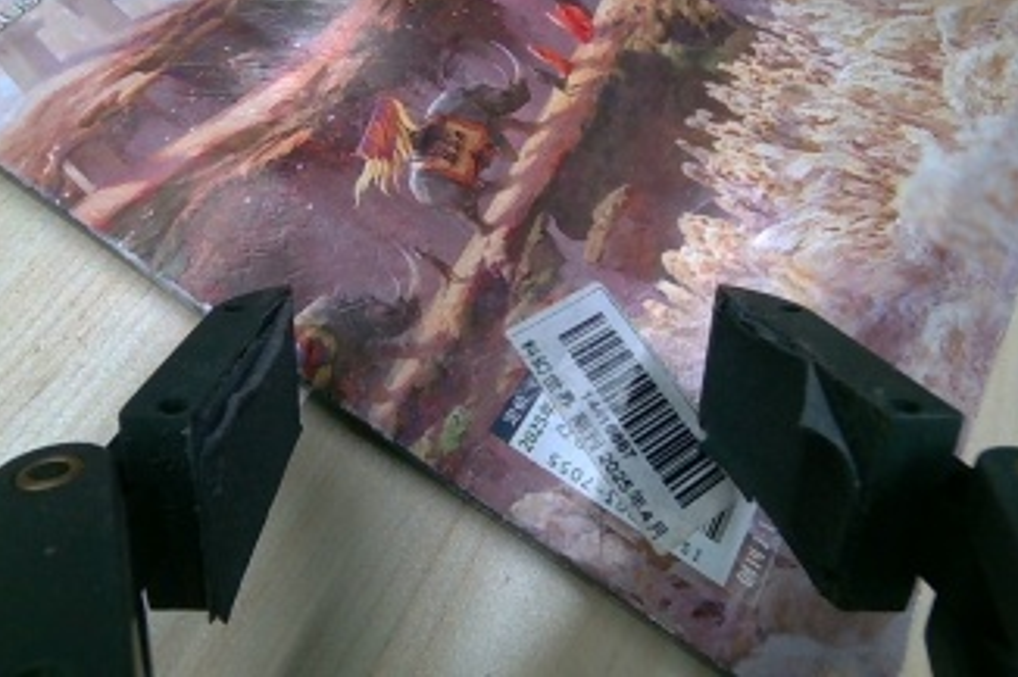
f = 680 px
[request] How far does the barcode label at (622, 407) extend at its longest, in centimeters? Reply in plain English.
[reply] In the real world, the longest dimension of the barcode label at (622, 407) is about 4.3 centimeters.
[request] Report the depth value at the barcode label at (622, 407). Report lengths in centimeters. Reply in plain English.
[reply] The camera is separated from the barcode label at (622, 407) by 11.5 centimeters.
